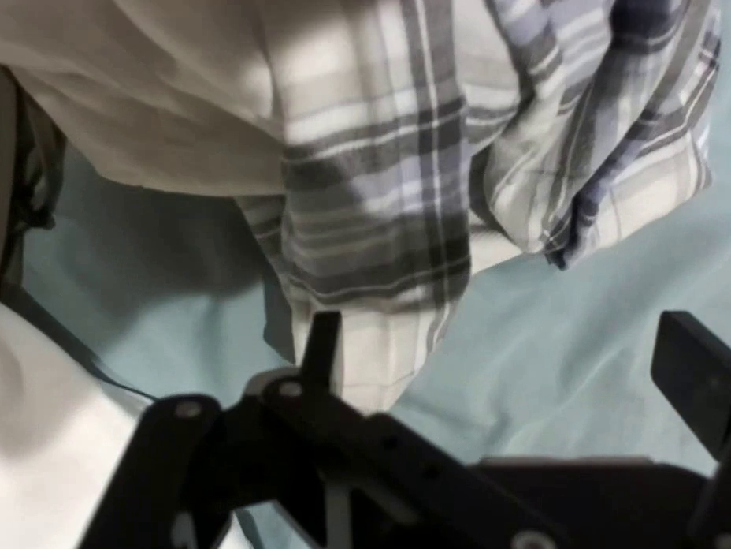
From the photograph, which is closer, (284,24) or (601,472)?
(601,472)

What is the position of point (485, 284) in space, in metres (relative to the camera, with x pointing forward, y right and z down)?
(0.288, 0.061, 0.005)

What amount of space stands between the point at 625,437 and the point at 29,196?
1.132 feet

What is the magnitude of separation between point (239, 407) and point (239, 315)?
14.0 centimetres

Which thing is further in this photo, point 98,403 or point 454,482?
point 98,403

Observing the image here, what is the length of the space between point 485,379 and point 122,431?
0.177 meters

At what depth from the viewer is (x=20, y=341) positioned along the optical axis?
0.220 meters

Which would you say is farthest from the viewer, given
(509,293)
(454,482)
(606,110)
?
(509,293)

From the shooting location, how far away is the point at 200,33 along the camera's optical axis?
13.8cm

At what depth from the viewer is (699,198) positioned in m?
0.315

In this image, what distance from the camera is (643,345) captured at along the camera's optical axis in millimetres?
336

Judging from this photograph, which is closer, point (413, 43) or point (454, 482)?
point (454, 482)

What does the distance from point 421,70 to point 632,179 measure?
156 millimetres

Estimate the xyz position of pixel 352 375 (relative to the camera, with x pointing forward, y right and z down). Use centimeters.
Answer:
(19.5, -0.4, 3.4)

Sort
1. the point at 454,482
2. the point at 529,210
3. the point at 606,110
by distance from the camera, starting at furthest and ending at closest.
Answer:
the point at 529,210 → the point at 606,110 → the point at 454,482

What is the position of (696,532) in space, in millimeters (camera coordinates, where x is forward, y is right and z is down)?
(71, 42, 33)

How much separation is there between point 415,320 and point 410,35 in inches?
3.47

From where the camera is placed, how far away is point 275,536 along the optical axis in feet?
0.981

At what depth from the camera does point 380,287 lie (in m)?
0.178

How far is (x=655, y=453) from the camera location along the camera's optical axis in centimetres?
37.1

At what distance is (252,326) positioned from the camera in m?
0.259

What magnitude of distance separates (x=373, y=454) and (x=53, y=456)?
0.190 metres

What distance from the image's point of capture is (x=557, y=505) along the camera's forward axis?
0.086m
